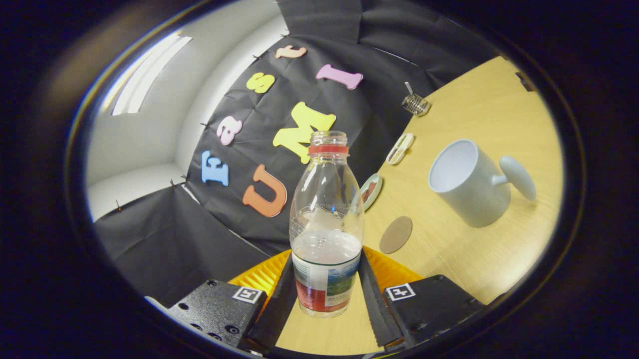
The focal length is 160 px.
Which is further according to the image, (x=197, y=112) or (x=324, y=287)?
(x=197, y=112)

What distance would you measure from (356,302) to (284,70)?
1489mm

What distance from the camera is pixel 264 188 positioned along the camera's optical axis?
3.312ft

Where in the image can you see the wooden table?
(489, 104)

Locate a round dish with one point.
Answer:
[370, 191]

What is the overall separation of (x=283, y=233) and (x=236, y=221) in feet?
1.26

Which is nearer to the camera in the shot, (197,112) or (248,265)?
(248,265)

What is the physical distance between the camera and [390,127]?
799mm

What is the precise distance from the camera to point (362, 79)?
2.591 feet

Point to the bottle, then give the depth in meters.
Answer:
(326,224), 0.099 meters

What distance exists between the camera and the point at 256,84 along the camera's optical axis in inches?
38.47

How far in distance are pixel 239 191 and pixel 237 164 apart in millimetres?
224

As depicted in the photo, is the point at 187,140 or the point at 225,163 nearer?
the point at 225,163

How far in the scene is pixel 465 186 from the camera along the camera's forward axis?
109 mm

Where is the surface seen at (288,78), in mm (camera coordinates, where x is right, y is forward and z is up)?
(-258, 915, 894)

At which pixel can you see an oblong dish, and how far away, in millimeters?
[400, 149], 598 millimeters

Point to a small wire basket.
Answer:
[416, 103]

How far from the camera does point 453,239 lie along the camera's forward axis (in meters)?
0.17

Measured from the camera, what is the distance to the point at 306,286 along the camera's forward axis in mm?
99

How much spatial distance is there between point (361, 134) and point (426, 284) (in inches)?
34.52

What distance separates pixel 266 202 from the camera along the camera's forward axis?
1013 mm

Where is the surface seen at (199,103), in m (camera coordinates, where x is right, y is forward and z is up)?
(-1.426, 1.220, 1.087)
